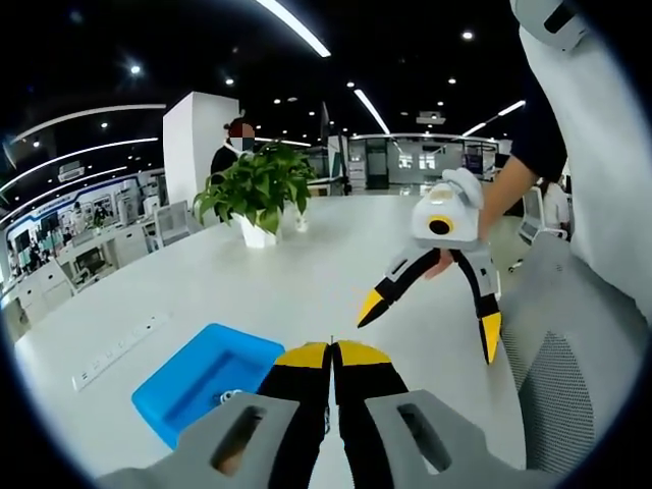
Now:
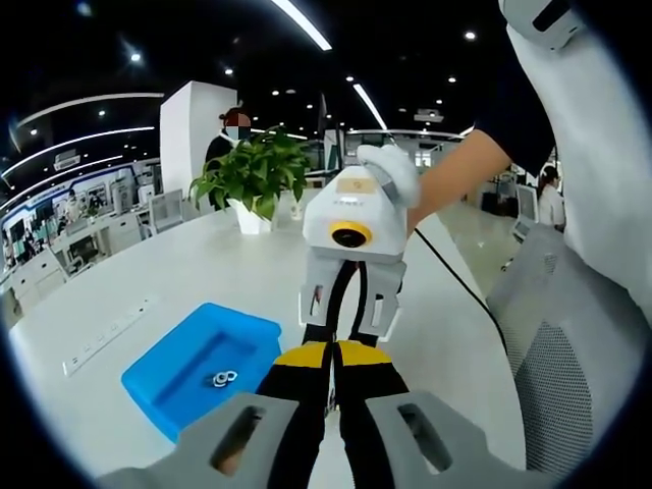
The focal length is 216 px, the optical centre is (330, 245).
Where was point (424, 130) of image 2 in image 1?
[426, 133]
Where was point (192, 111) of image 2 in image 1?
[194, 121]
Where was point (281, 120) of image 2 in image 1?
[284, 128]
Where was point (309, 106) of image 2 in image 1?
[311, 113]
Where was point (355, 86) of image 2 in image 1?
[356, 91]
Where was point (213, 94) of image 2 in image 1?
[215, 104]
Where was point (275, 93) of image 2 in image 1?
[277, 101]
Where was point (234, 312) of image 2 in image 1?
[240, 332]
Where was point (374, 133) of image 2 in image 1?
[377, 138]
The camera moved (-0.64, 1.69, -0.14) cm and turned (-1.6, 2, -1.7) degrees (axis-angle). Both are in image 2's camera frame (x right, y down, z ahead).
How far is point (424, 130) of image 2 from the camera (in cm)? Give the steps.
Same point in image 1: (426, 133)
Lens distortion: too large to triangulate
Depth by eye ≈ 478.1 cm
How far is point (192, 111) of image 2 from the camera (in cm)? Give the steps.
Same point in image 1: (194, 121)
Lens distortion: too large to triangulate
Depth by eye ≈ 213.9 cm
